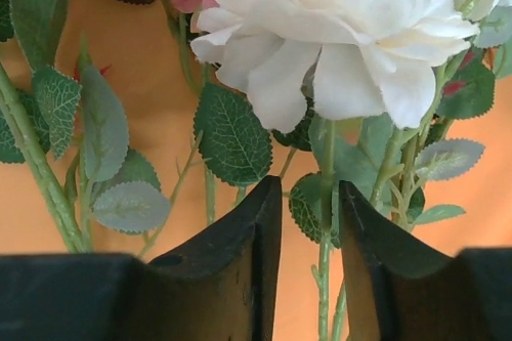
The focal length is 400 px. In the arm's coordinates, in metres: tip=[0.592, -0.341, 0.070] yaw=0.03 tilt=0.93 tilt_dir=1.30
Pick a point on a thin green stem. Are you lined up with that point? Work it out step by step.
Thin green stem: at (3, 91)
Going straight down, the gripper lands at: (308, 186)
Error right in the image ~ -0.102 m
Error up in the image ~ 0.033 m
Image right, in the arm's axes = (cos(yaw), sin(yaw)) = (cos(0.03), sin(0.03)) = (1.000, 0.030)
Image up, in the arm's axes = (-sin(yaw), cos(yaw)) = (-0.030, 1.000)
Move = error right * image right + error up * image up = -0.102 * (1.000, 0.030) + 0.033 * (-0.030, 1.000) = (-0.103, 0.030) m
Target = tip + move = (0.592, -0.341) + (-0.103, 0.030) = (0.489, -0.311) m
Distance to move = sqrt((-0.103)**2 + 0.030**2) = 0.107 m
Lined up (within 0.02 m)? 0.107 >= 0.02, so no
